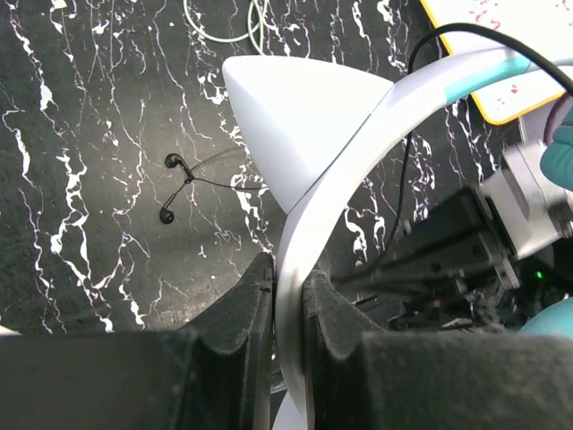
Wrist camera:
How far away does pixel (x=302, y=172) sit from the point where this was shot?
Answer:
112 mm
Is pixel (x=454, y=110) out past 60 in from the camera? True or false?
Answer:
false
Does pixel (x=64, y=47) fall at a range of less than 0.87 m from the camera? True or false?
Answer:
true
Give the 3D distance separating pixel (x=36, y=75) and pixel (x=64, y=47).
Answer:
45 mm
